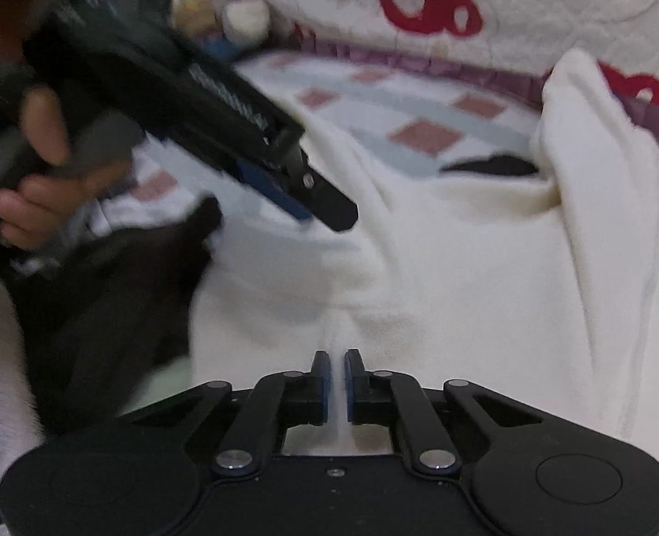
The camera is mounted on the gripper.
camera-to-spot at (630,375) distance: 15 centimetres.
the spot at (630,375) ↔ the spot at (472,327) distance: 11 centimetres.
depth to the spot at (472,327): 19 centimetres.
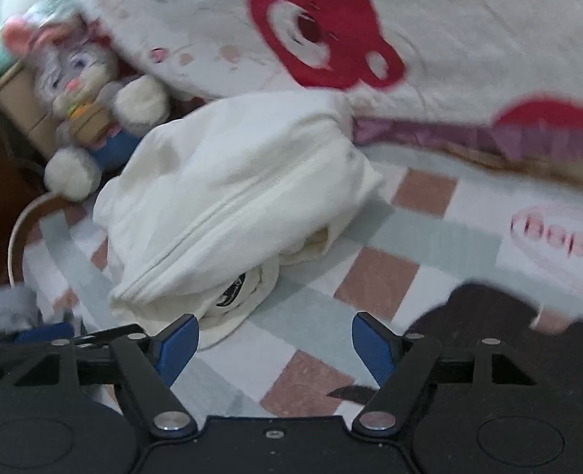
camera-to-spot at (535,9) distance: 23 centimetres.
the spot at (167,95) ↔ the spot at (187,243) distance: 50 centimetres.
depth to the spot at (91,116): 61 centimetres.
